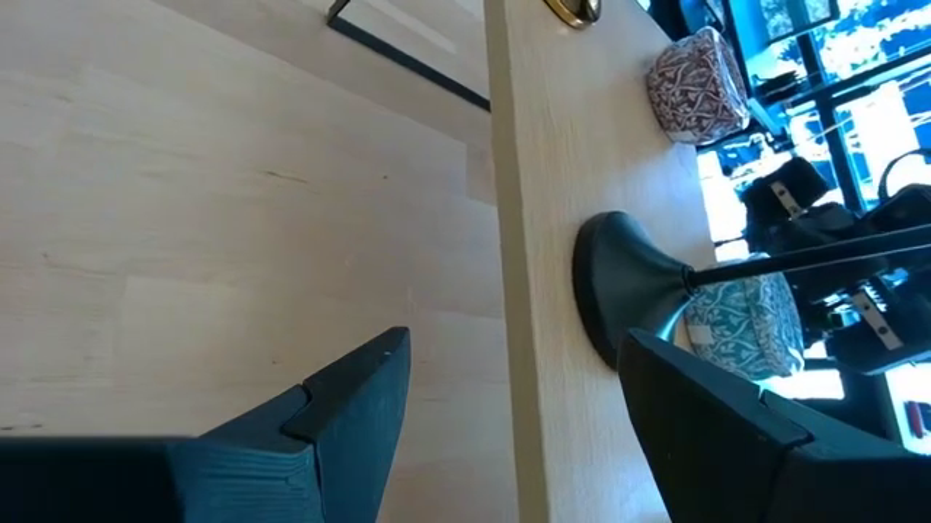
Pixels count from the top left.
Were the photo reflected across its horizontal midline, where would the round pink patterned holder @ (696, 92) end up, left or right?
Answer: Right.
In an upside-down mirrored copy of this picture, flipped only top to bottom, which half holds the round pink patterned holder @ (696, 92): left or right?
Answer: Right.
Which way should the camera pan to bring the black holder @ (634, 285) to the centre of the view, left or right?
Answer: Right.
